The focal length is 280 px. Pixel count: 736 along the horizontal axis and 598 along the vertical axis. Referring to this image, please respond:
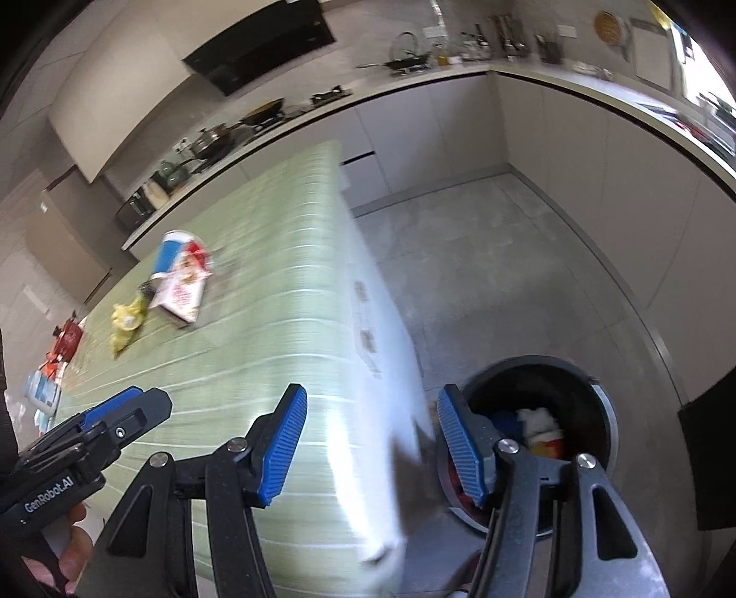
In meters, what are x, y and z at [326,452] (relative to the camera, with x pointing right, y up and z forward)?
(-0.028, -0.085, 0.161)

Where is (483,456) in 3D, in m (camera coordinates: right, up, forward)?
(0.033, -0.041, 0.071)

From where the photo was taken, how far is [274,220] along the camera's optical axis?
0.351 metres

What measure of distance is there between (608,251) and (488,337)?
711 mm

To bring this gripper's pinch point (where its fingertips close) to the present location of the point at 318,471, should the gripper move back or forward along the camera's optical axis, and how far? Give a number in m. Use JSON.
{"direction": "forward", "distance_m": 0.025}

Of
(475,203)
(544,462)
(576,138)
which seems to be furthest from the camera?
(475,203)

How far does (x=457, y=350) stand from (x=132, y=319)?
3.458 feet

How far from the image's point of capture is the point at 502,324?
1.071 metres

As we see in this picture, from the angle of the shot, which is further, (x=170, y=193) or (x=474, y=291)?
(x=170, y=193)

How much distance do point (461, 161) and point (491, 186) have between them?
0.257 m

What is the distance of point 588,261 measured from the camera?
3.434 feet

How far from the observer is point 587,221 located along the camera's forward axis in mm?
982

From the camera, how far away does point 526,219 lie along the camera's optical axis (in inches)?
52.43

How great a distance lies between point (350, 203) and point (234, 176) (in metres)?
0.774

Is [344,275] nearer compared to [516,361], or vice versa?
[344,275]

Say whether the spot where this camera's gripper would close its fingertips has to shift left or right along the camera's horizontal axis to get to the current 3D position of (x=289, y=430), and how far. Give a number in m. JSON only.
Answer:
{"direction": "left", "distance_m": 0.031}

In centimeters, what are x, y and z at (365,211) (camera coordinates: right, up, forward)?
(-3.8, 70.4, 180.0)

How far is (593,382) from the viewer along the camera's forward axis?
0.906 ft

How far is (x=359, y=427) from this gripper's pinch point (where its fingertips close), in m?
0.067

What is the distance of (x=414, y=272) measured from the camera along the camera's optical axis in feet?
4.581

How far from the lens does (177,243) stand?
33.4 centimetres

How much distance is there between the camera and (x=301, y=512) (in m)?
0.139

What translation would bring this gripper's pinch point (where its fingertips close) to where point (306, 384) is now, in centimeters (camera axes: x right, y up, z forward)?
(-4.6, -1.0, 6.1)

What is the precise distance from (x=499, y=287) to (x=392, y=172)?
0.974 m

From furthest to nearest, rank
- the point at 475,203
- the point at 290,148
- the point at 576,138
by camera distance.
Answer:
the point at 475,203 → the point at 290,148 → the point at 576,138

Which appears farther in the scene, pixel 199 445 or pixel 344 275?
pixel 344 275

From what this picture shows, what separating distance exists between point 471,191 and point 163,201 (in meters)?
2.148
